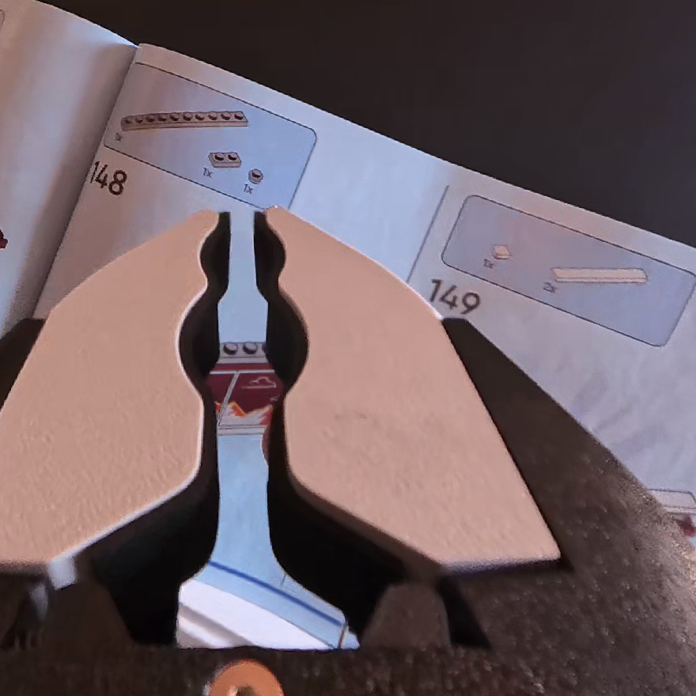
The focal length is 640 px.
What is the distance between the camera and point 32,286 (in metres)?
0.16

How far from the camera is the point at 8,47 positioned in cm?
14.4

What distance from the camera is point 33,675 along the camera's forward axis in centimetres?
5.2

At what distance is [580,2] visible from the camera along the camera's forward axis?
150mm

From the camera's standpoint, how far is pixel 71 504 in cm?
6.8

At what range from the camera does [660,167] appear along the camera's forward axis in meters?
0.16

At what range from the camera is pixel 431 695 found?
5.6 centimetres

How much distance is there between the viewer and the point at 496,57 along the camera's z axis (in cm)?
15.3

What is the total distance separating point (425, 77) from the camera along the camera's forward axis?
6.06 inches

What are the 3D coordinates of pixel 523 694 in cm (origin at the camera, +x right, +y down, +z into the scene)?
(1.3, 2.6, 5.8)

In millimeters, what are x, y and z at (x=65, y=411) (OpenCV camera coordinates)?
(-36, 7, 77)
